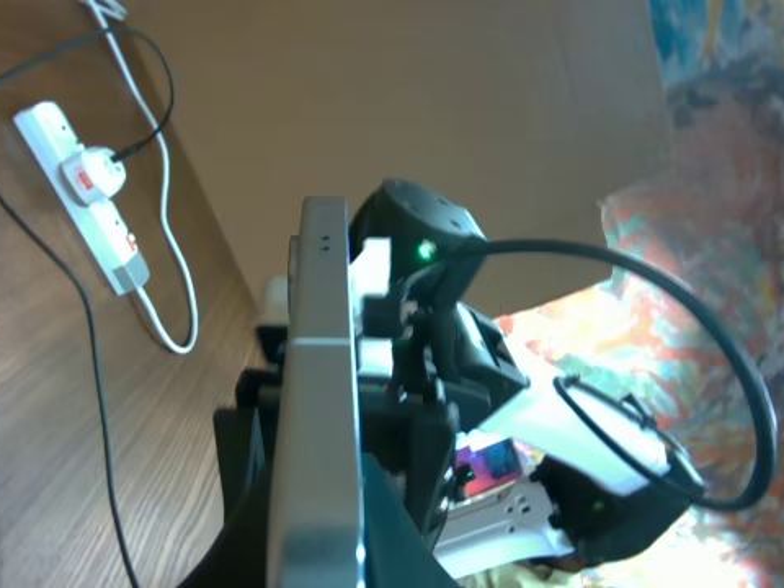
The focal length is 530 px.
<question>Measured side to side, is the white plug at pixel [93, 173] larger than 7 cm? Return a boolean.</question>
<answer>False</answer>
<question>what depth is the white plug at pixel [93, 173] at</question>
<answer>It's roughly 50.0 cm from the lens.</answer>
